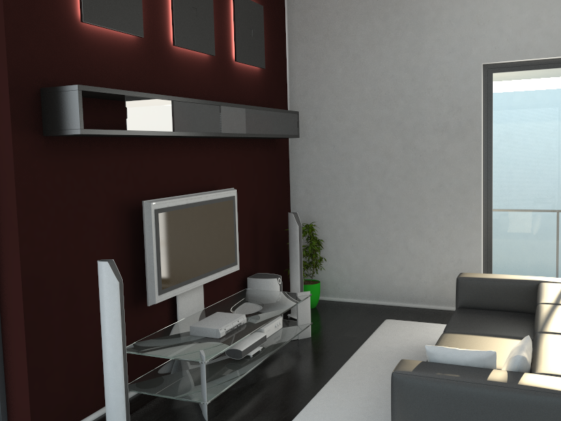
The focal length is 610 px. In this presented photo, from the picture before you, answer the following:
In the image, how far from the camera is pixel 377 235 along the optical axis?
23.3ft

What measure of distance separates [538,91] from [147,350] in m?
4.73

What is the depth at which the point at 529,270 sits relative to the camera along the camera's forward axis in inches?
259

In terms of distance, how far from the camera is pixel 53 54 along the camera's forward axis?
3.87 m

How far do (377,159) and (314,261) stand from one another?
148 centimetres

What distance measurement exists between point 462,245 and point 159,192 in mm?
3536

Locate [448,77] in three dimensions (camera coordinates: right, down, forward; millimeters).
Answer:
(1824, -1450, 6618)

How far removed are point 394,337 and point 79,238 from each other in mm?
3219

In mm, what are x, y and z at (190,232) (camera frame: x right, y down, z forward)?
(-751, 183, 5050)

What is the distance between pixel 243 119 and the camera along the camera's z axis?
5676 millimetres

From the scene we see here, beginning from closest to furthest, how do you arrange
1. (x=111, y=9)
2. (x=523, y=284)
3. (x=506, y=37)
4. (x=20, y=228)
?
(x=20, y=228), (x=111, y=9), (x=523, y=284), (x=506, y=37)

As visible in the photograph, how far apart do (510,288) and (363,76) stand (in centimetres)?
297

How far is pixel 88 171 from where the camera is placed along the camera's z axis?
418 centimetres

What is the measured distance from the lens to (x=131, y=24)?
4506 mm

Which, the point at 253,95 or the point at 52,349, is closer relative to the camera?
the point at 52,349

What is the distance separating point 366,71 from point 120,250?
379 cm

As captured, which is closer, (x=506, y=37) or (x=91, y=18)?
(x=91, y=18)

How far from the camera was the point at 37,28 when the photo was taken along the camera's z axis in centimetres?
374

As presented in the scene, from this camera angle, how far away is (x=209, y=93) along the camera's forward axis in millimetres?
5683

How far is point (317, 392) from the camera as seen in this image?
15.2 ft

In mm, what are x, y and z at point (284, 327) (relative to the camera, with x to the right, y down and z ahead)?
(42, 1129, 5869)

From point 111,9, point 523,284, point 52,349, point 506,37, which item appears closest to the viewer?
point 52,349

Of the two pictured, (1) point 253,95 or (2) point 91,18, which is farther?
(1) point 253,95
